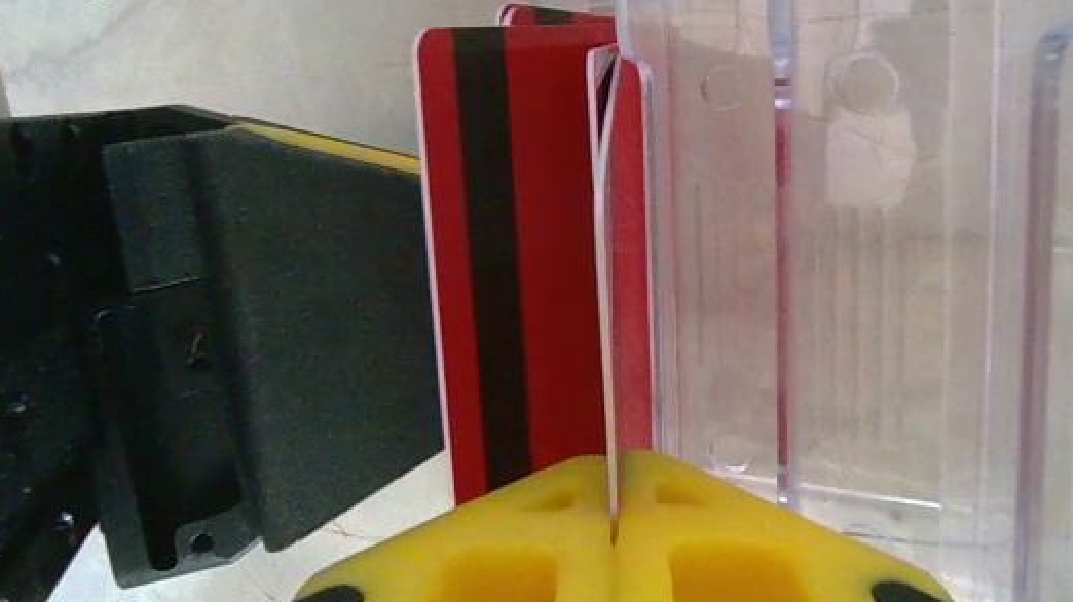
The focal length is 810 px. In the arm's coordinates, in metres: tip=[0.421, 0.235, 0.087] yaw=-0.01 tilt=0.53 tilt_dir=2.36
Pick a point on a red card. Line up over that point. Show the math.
Red card: at (560, 294)
Spot straight below the gripper: (752, 340)
Error right in the picture ≈ -0.007 m
Error up in the picture ≈ 0.024 m
Picture right, in the arm's axes = (cos(yaw), sin(yaw)) = (cos(-0.01), sin(-0.01)) = (1.000, -0.010)
Picture up, in the arm's axes = (-sin(yaw), cos(yaw)) = (0.010, 1.000)
Move = error right × picture right + error up × picture up = -0.007 × (1.000, -0.010) + 0.024 × (0.010, 1.000) = (-0.007, 0.024) m
Goal = tip + move = (0.421, 0.235) + (-0.007, 0.024) = (0.414, 0.259) m
Length of the move = √((-0.007)² + 0.024²) = 0.025 m
Already lined up (within 0.02 m)? 0.025 ≥ 0.02, so no
